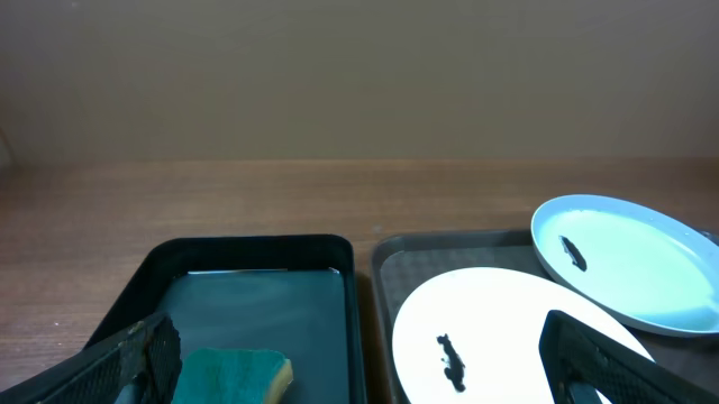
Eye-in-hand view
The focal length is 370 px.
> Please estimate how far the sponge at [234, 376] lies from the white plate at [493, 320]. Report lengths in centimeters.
about 21 cm
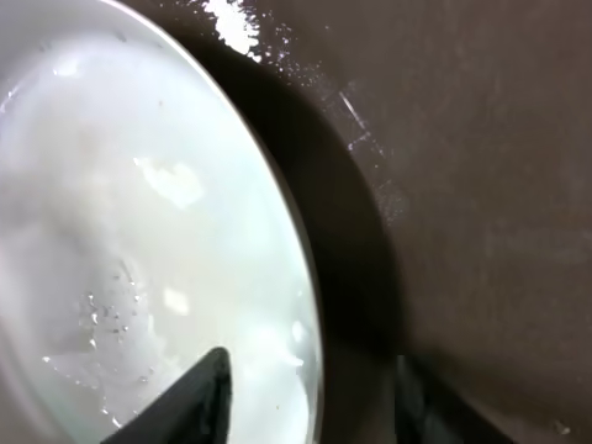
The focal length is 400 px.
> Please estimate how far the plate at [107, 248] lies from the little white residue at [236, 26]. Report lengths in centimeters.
about 8 cm
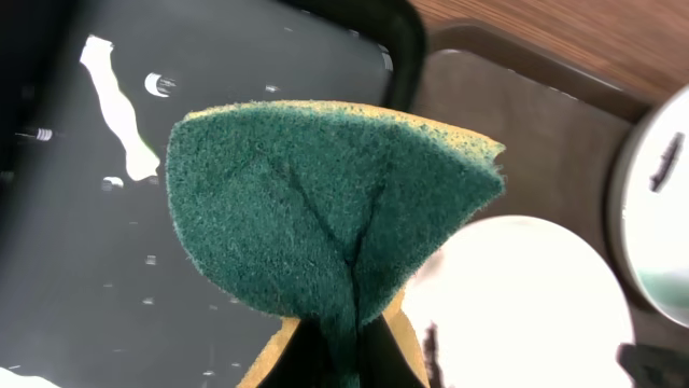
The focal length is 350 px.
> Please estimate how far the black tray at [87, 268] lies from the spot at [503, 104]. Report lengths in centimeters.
about 27 cm
